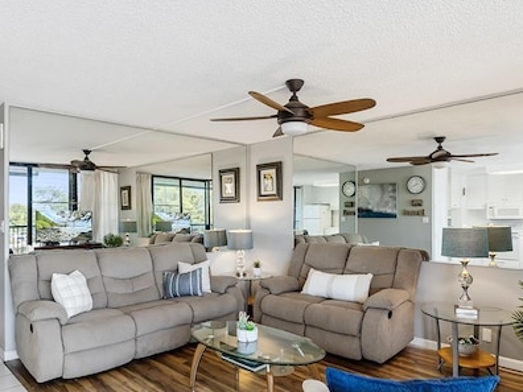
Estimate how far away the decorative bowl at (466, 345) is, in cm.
329.7
